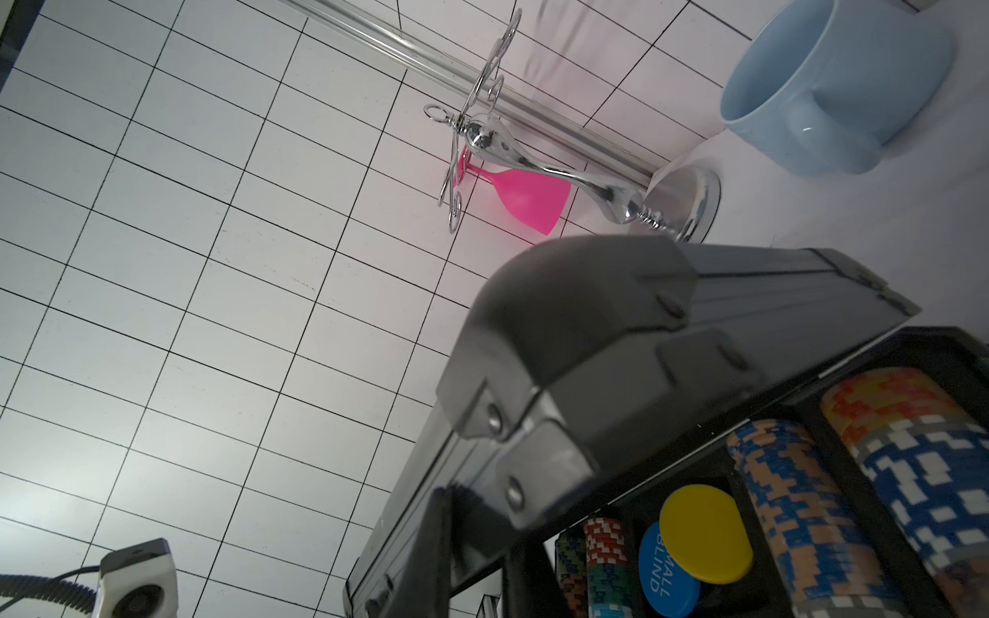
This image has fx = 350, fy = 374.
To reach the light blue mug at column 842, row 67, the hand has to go right.
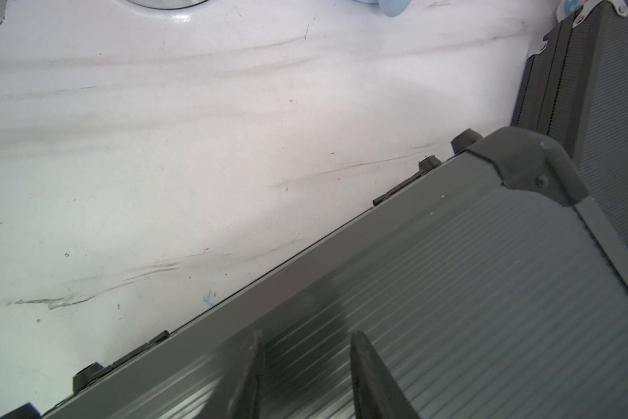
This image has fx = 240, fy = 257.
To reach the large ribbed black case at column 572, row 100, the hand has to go right.
